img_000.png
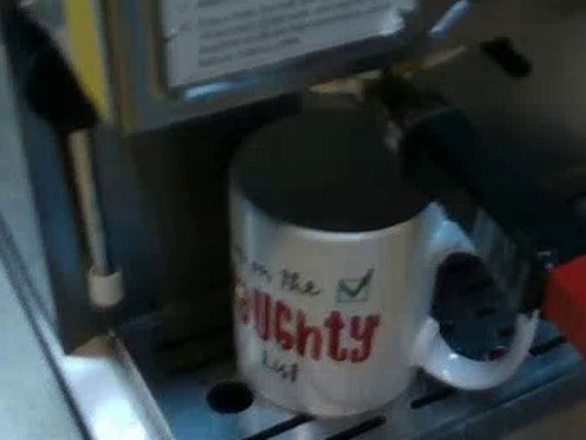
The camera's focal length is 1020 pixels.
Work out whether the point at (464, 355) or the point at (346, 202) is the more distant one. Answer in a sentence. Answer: Checking the point at (464, 355) against the point at (346, 202), the farther from the camera turns out to be the point at (464, 355).
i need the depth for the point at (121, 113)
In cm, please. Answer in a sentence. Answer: The camera is separated from the point at (121, 113) by 26.1 cm.
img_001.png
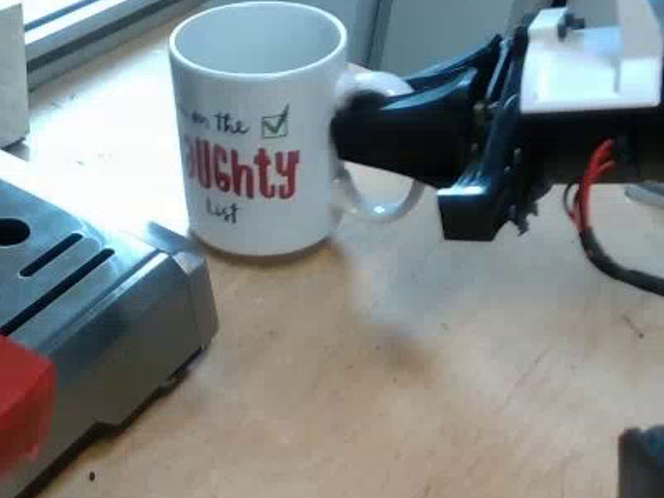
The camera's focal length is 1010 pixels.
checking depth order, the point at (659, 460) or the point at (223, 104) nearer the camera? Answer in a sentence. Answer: Between the point at (659, 460) and the point at (223, 104), the one closer to the camera is the point at (659, 460).
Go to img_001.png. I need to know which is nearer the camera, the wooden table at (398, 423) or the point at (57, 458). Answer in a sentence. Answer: Of the wooden table at (398, 423) and the point at (57, 458), the shallower in depth is the point at (57, 458).
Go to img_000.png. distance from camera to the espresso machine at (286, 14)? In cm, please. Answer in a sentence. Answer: The estimated depth of the espresso machine at (286, 14) from the camera is 26.1 cm.
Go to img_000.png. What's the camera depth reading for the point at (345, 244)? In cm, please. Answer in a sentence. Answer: The camera sees the point at (345, 244) at a depth of 34.9 cm.
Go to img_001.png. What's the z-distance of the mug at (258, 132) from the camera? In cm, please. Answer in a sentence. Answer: The mug at (258, 132) sits 43.5 cm from the camera.
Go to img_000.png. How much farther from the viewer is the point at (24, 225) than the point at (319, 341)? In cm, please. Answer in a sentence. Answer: How much farther the point at (24, 225) is than the point at (319, 341) from the camera: 5.8 cm.
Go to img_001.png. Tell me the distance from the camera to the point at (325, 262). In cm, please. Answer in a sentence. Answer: The point at (325, 262) is at a depth of 50.2 cm.
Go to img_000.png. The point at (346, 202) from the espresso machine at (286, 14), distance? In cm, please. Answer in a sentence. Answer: The point at (346, 202) and the espresso machine at (286, 14) sit about 11.5 cm from each other.
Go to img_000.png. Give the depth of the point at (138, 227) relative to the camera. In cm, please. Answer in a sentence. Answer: From the look of it, the point at (138, 227) is 41.6 cm from the camera.
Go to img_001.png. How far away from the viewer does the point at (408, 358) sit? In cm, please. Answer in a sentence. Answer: From where the picture was taken, the point at (408, 358) is about 45.3 cm away.
